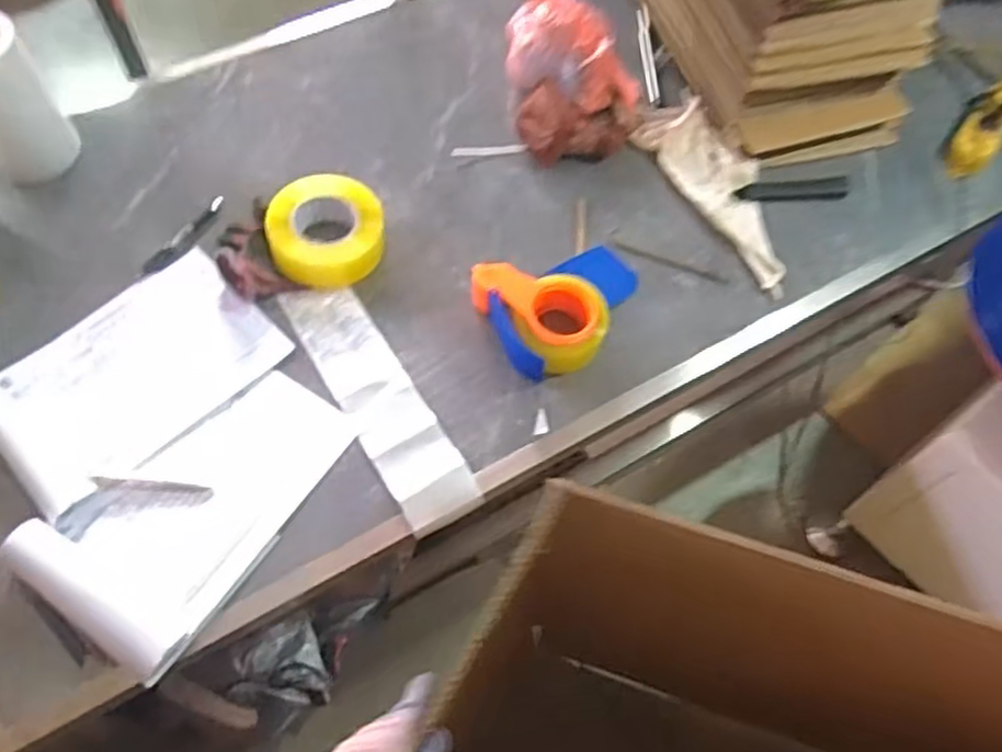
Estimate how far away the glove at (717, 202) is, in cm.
99.2
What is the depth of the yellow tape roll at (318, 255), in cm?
93.6
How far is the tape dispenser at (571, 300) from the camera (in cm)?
90.0
